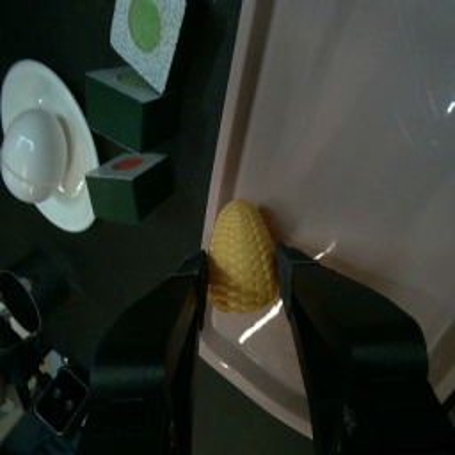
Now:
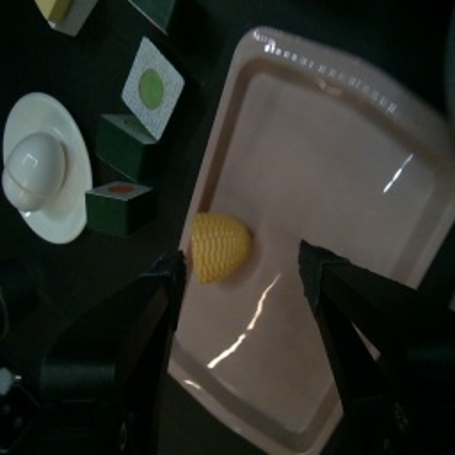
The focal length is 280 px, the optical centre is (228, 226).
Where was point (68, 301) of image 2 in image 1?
[95, 288]
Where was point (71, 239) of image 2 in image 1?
[87, 225]
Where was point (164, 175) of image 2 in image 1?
[177, 136]
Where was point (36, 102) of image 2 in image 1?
[23, 72]
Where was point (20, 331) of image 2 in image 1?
[58, 318]
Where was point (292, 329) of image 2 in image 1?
hidden
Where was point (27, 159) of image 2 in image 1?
[21, 143]
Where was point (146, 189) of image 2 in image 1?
[158, 158]
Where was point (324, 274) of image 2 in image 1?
on the gripper
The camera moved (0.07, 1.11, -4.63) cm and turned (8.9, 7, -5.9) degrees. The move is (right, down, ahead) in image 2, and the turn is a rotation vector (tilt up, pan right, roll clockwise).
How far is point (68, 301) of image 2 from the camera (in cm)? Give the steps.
Match in image 1: (95, 288)
Lens distortion: small, but non-square pixels can throw off triangulation
Depth ≈ 28.9 cm
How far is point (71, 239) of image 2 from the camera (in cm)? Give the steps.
Match in image 1: (87, 225)
Lens distortion: small
Corrected for the turn = (87, 225) rotated by (-8.9, -7, 5.9) degrees = (38, 253)
Disparity in x = 38 - 71 = -33 px
Pixels from centre = 38 - 228 = -190 px
Depth = (focal length * move right - pixels from centre * move ahead) / disparity = (280 * 0.07 - (-190) * (-4.63)) / (-33) = (19.6 - 879.7) / (-33) = -860.1 / (-33) = 26.1 cm
